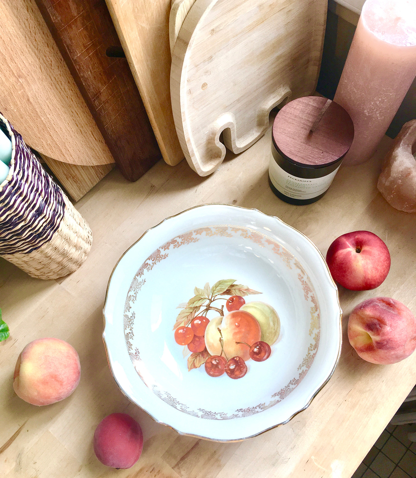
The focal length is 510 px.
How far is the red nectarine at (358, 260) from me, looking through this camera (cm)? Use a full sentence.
The red nectarine at (358, 260) appears at a camera distance of 50.0cm.

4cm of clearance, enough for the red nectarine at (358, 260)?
no

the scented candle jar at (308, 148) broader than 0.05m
yes

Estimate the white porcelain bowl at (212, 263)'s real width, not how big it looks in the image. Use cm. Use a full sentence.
The width of the white porcelain bowl at (212, 263) is 23.4cm.

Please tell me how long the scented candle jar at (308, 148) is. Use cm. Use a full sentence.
The real-world length of the scented candle jar at (308, 148) comes to approximately 10.9cm.

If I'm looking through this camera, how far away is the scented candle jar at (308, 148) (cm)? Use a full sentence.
In this image, the depth of the scented candle jar at (308, 148) is roughly 49.0cm.

